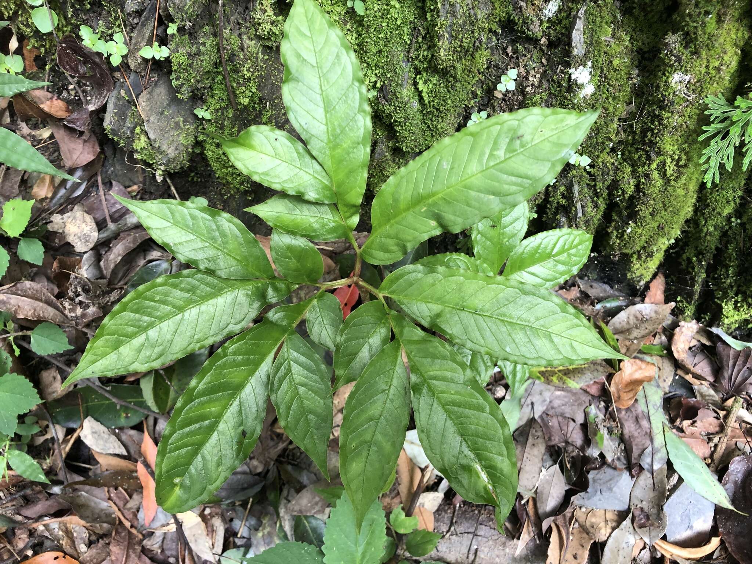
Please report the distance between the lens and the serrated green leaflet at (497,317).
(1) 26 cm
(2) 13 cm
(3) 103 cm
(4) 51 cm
1
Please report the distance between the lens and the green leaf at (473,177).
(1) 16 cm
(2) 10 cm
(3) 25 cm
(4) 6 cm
3
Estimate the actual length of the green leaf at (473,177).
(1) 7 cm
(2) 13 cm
2
